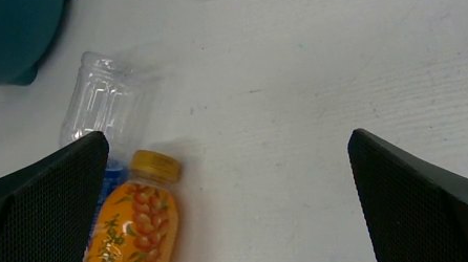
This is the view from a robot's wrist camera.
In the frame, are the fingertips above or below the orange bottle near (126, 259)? Above.
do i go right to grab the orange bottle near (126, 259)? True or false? False.
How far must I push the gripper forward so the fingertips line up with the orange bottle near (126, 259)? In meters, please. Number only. 0.008
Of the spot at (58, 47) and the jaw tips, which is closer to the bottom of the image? The jaw tips.
